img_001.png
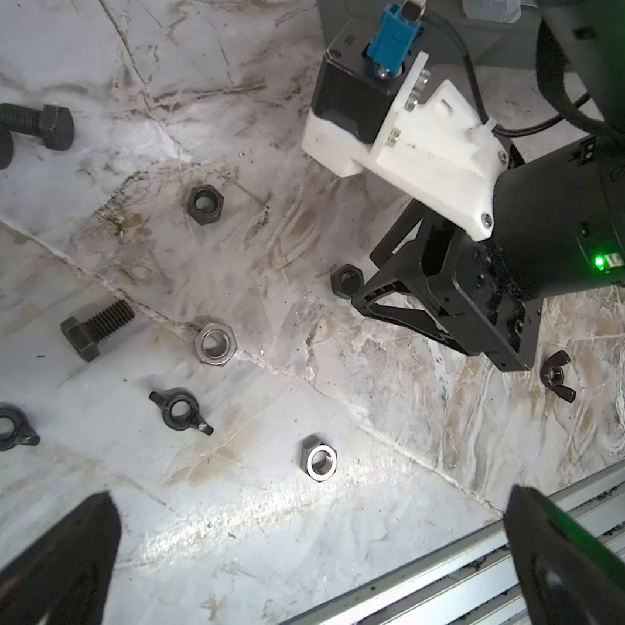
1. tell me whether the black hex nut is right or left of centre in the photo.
Left
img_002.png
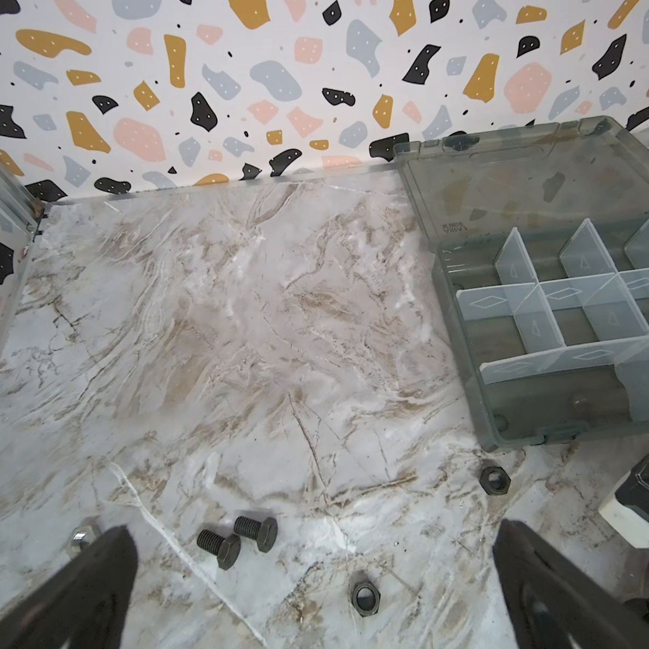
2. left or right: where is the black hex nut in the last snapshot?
Right
